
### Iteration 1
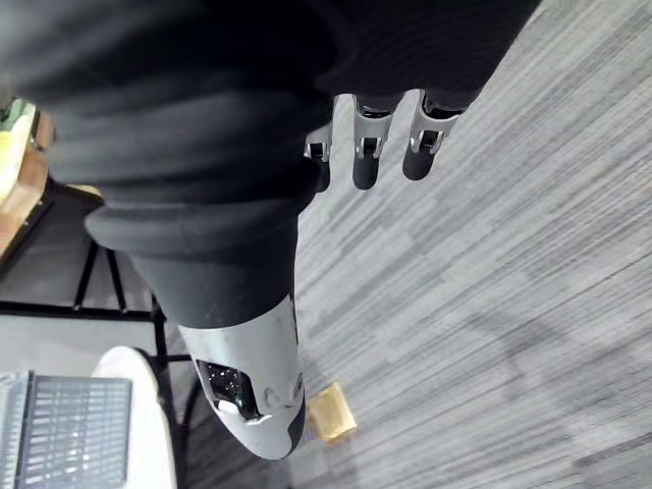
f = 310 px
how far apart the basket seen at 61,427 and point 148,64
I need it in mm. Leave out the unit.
868
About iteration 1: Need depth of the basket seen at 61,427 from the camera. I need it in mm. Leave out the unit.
632

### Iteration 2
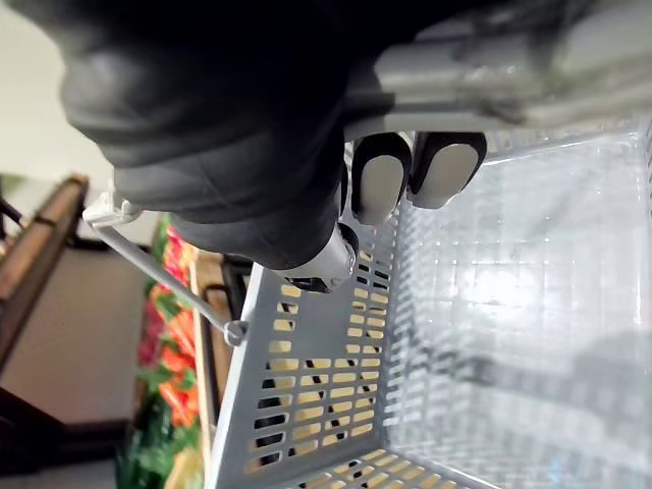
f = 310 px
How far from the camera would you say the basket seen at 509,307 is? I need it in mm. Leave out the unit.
263

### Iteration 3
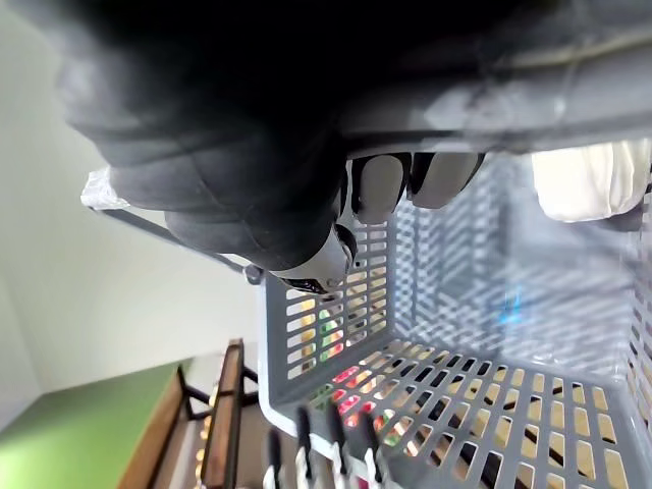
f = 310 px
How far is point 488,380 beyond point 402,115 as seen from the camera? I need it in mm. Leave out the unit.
210
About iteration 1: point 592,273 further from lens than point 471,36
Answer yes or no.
Yes.
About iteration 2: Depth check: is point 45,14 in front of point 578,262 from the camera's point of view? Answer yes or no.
Yes.
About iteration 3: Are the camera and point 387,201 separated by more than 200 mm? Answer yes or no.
No.
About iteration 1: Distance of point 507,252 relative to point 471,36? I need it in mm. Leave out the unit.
613
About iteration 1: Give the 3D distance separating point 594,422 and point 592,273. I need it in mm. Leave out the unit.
227
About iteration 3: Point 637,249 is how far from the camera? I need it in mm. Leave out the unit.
235
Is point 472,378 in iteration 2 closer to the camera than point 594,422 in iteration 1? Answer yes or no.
Yes.
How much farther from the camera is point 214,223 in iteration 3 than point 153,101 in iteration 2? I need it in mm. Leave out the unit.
29
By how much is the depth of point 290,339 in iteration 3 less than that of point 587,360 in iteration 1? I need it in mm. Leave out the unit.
145
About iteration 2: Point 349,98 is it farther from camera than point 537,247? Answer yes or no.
No.
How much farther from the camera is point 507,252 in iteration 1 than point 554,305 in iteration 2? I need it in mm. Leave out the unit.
339
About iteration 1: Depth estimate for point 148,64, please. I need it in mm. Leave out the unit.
42
